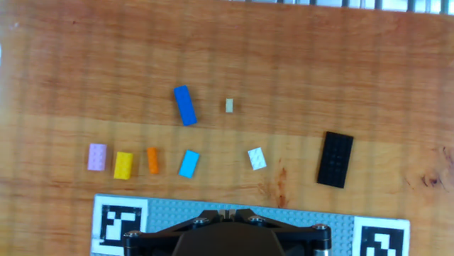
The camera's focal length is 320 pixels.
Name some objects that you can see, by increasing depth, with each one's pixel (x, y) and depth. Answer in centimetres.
gray lego baseplate: [354, 235], 38.7 cm
white lego brick: [229, 102], 38.9 cm
white lego brick: [256, 156], 39.0 cm
blue lego brick: [181, 93], 39.3 cm
orange lego brick: [152, 152], 39.4 cm
yellow lego brick: [123, 168], 39.4 cm
pink lego brick: [97, 153], 39.6 cm
blue lego brick: [188, 166], 39.6 cm
blue lego brick: [162, 214], 39.8 cm

